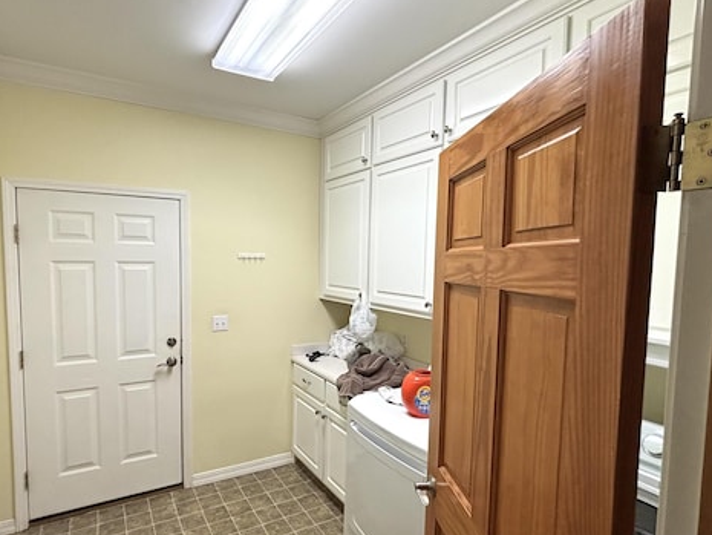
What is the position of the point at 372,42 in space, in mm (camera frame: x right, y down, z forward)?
(61, -1048, 1902)

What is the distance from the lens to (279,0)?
1.53m

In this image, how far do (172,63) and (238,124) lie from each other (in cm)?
67

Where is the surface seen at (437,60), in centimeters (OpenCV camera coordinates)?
(37, -100, 200)

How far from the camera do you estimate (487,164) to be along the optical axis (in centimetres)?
99

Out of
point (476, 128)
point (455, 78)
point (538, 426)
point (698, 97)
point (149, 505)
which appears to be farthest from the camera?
point (149, 505)

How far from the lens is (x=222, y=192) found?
2.64 metres

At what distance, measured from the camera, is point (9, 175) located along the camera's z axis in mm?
1971

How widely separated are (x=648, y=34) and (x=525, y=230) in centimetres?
35

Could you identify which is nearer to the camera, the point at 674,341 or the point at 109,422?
the point at 674,341

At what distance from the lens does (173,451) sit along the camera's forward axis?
2473 mm

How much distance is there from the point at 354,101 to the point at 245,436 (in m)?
2.45

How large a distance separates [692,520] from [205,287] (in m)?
2.53

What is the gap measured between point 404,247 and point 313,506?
1.75 m

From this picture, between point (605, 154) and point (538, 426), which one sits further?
point (538, 426)

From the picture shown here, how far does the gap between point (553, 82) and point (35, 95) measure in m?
2.57

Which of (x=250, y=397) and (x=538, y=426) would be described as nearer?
(x=538, y=426)

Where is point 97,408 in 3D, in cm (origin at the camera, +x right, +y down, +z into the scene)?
(-162, 88, 223)

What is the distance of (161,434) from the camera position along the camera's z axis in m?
2.43

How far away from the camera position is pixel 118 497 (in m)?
2.30

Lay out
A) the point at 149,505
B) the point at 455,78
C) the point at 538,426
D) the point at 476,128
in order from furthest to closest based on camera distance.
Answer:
the point at 149,505 → the point at 455,78 → the point at 476,128 → the point at 538,426

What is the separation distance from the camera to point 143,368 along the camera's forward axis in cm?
236

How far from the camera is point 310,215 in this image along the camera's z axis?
3.01 metres
